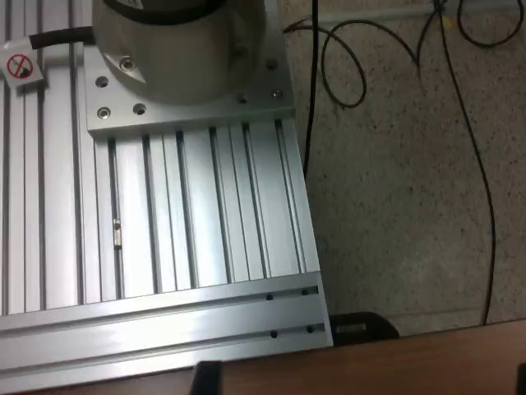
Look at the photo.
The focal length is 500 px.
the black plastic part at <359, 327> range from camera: 75.5 centimetres.
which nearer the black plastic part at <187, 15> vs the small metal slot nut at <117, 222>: The black plastic part.
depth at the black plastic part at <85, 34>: 43.9 centimetres.
